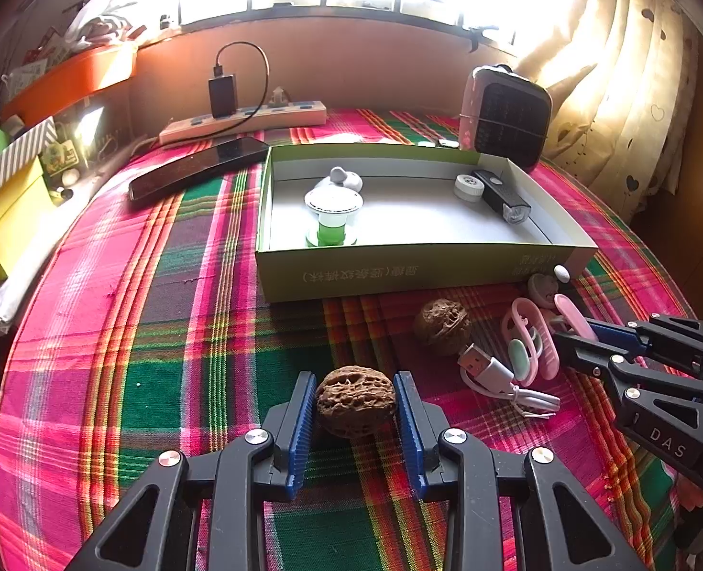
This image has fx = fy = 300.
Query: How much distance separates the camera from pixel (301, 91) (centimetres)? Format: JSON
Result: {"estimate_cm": 47.5}
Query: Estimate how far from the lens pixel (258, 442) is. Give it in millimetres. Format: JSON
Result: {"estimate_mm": 71}
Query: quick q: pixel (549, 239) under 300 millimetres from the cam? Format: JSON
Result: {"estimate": true}
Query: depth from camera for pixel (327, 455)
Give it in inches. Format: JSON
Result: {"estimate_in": 4.1}
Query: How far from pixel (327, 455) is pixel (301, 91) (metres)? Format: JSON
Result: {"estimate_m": 0.586}
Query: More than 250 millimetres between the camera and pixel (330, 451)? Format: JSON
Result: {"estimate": false}
